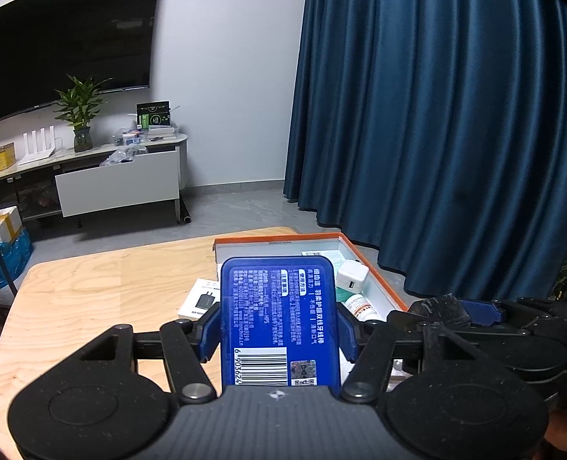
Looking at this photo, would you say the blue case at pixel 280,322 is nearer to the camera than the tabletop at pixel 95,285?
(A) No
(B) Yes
B
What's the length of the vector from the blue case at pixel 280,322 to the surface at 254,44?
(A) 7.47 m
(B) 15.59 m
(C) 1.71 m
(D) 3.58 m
C
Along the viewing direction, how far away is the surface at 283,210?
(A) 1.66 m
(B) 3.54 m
A
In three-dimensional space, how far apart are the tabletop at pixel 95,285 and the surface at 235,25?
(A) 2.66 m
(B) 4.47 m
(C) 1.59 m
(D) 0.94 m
C
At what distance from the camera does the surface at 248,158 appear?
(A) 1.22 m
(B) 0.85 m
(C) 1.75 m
C
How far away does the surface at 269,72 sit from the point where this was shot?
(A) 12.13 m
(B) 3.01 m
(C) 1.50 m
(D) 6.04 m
C
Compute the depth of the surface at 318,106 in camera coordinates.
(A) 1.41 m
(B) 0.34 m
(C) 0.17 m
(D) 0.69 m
A
